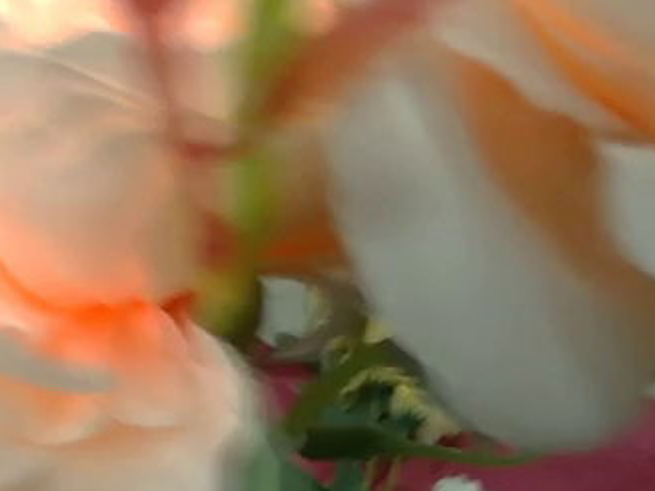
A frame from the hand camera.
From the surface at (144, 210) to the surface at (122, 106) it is 0.011 m.
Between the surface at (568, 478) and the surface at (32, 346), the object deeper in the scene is the surface at (568, 478).
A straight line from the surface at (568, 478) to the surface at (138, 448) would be 0.614 m long.
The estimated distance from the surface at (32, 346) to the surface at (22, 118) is 0.022 m.
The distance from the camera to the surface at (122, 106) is 0.079 m.
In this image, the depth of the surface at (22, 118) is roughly 0.077 m.
